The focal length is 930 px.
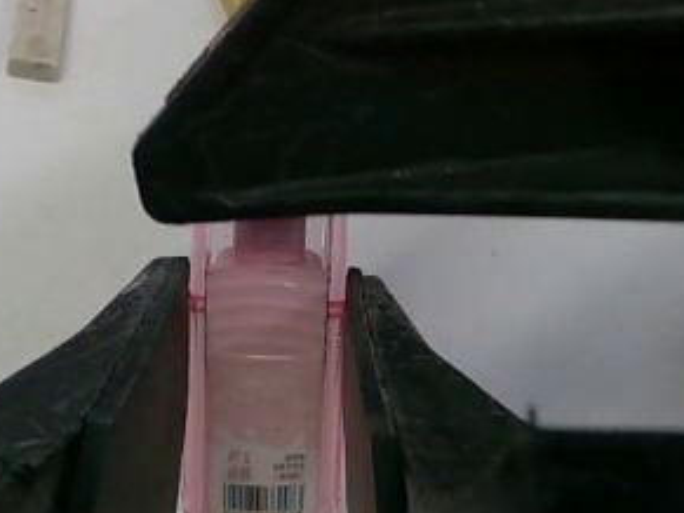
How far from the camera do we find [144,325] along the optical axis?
11.3cm

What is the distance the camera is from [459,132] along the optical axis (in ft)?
0.392

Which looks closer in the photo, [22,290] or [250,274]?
[250,274]

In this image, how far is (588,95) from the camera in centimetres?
11.6

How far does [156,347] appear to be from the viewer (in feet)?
0.345

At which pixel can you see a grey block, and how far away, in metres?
(38, 24), 0.375 metres

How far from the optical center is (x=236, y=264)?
0.452 ft

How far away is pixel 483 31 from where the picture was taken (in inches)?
4.40

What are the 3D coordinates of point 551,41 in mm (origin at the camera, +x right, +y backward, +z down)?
(26, -113, -26)

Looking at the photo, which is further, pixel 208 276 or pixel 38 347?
pixel 38 347

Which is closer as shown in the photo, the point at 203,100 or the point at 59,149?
the point at 203,100

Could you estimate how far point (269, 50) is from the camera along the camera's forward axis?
117 millimetres

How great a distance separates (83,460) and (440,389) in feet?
0.126

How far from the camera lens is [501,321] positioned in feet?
1.292

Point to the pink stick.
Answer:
(264, 405)

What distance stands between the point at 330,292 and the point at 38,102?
0.268m

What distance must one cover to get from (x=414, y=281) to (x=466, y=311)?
0.025 meters

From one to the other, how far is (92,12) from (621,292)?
27.0 centimetres

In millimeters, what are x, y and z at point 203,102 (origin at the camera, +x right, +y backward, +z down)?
(-18, -120, -20)
